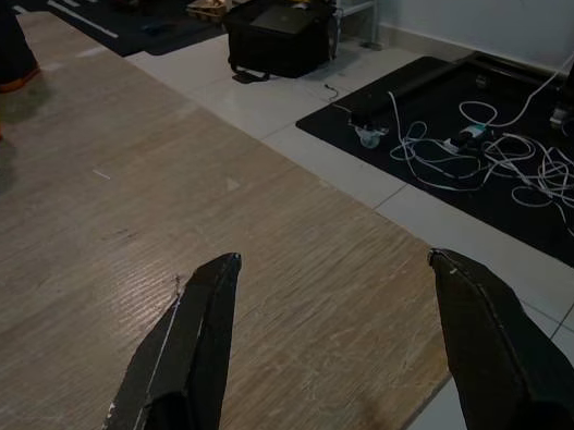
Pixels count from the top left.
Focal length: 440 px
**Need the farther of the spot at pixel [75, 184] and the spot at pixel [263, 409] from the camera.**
It's the spot at pixel [75, 184].

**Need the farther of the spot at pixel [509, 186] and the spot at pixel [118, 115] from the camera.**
It's the spot at pixel [509, 186].

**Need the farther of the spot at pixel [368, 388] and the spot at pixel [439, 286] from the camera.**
It's the spot at pixel [368, 388].

